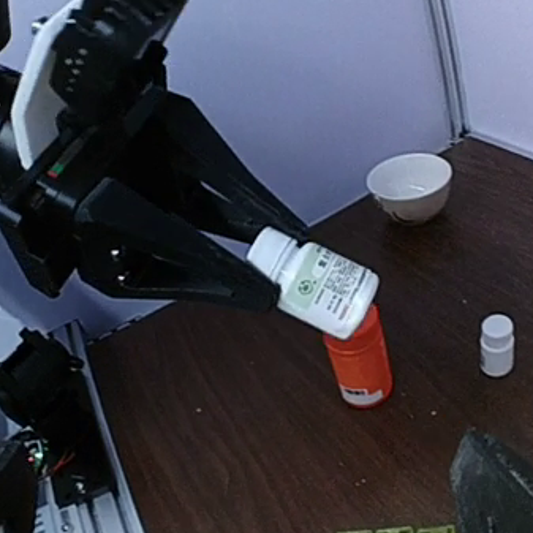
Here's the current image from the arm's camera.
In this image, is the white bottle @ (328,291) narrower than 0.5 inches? No
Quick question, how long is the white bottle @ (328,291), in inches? 2.1 inches
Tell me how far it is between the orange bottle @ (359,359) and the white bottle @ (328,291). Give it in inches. 10.9 inches
